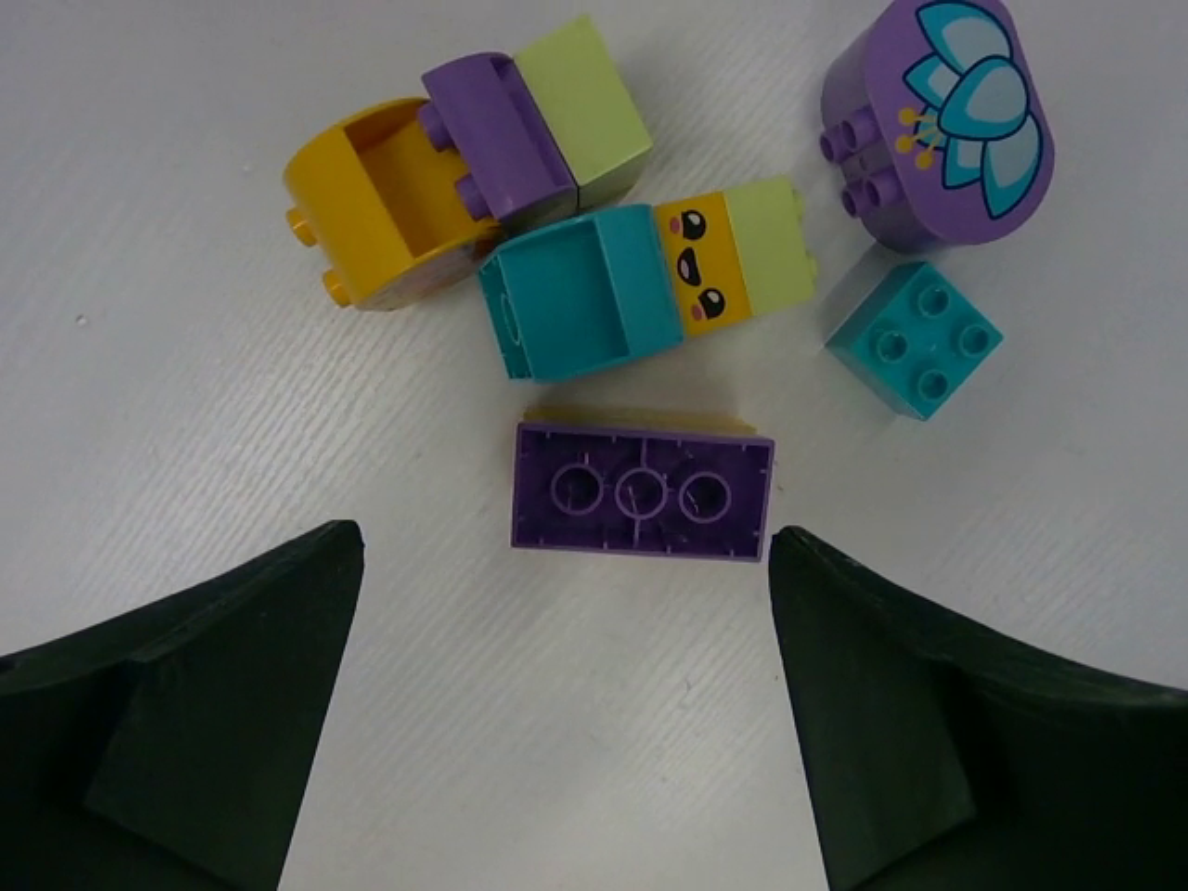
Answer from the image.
> What would the small purple brick at (492, 134) measure tip to tip (centimetres)?
3.2
> What's the z-distance of the pale green brick at (591, 90) from the camera (centimetres)?
15.5
> Depth to the white desk at (186, 409), please. (in centimetres)
21.4
> In the actual world, the purple rectangular plastic brick at (641, 492) is how far from the small cyan four-stud brick at (914, 338) (centimetres)?
8.7
> Report the depth value at the small cyan four-stud brick at (914, 338). (in centimetres)
19.7
> What distance is there between the cyan plastic brick at (572, 297) and the small purple brick at (492, 134) (centimetres)?
3.6
> From this vantage point, how far off is the small purple brick at (492, 134) (centimetres)?
14.5
> Looking at this photo, is the purple rectangular plastic brick at (641, 492) or the orange rounded brick at (362, 208) farther from where the picture was taken?
purple rectangular plastic brick
